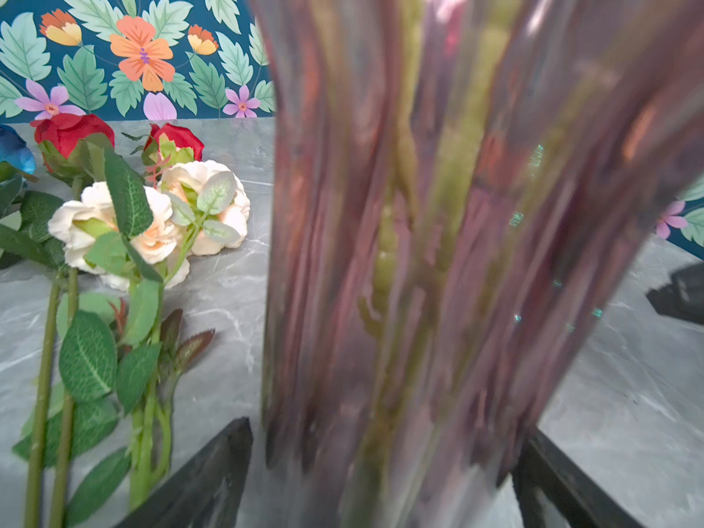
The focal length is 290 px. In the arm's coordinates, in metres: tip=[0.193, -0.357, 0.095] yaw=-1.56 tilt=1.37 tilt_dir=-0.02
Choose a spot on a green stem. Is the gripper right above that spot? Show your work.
Green stem: at (42, 397)
Spot straight below the gripper: (353, 518)
Offset right in the picture ~ -0.173 m
Offset up in the picture ~ 0.045 m
Picture right, in the arm's axes = (cos(yaw), sin(yaw)) = (cos(-1.56), sin(-1.56)) = (0.011, -1.000)
Picture up, in the arm's axes = (-sin(yaw), cos(yaw)) = (1.000, 0.011)
Move = offset right * picture right + offset up * picture up = -0.173 * (0.011, -1.000) + 0.045 * (1.000, 0.011) = (0.043, 0.173) m
Goal = tip + move = (0.193, -0.357) + (0.043, 0.173) = (0.236, -0.184) m
Distance to move = sqrt(0.043**2 + 0.173**2) = 0.178 m
Lined up (within 0.02 m)? 0.178 >= 0.02, so no
